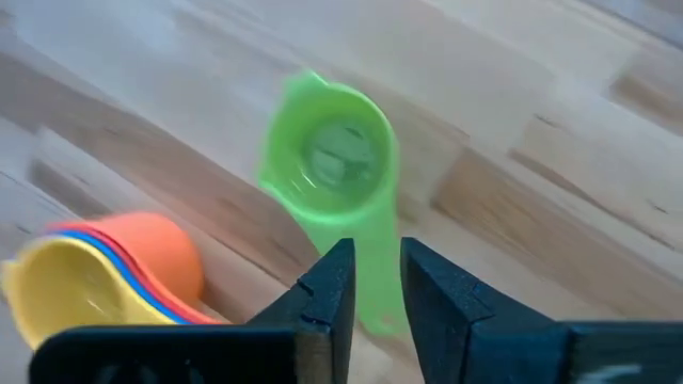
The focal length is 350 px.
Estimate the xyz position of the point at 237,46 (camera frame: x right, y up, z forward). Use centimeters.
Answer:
(-6.5, 8.6, 20.1)

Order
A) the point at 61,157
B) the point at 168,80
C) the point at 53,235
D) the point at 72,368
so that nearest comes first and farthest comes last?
the point at 72,368
the point at 53,235
the point at 168,80
the point at 61,157

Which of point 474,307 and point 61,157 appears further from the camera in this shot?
point 61,157

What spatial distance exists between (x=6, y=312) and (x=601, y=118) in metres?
0.423

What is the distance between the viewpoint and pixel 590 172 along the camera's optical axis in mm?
172

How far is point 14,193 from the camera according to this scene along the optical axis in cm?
25.1

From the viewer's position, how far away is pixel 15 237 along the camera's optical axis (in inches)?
10.08

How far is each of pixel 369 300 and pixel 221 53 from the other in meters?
0.165

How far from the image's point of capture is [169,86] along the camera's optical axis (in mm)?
214

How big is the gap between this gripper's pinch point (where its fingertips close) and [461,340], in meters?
0.048

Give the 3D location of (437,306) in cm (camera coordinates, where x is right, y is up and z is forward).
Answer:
(1.9, -2.4, 7.4)

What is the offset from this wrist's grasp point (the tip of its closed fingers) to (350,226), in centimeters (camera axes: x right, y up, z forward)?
(-1.0, 0.2, 5.9)

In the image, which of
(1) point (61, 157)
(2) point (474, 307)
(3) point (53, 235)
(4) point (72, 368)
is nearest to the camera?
(4) point (72, 368)

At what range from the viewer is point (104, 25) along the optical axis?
0.218m

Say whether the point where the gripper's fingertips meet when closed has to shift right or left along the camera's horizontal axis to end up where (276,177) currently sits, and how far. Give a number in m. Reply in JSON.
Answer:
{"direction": "left", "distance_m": 0.047}

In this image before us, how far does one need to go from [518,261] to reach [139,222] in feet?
0.697

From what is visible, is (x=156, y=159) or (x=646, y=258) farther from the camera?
(x=156, y=159)

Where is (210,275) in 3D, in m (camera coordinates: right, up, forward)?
(-0.090, -0.054, 0.225)

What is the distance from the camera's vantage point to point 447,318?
69 mm

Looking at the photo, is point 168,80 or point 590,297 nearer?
point 590,297

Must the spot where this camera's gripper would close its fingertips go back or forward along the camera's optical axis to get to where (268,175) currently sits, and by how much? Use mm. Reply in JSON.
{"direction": "forward", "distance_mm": 66}

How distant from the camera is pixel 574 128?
0.171 metres

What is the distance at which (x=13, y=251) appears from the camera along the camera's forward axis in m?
0.258

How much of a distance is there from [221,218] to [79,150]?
11.4 centimetres

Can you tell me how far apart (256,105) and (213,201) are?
0.217 ft

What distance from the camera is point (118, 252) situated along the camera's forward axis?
0.169m

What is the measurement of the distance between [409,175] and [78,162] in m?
0.224
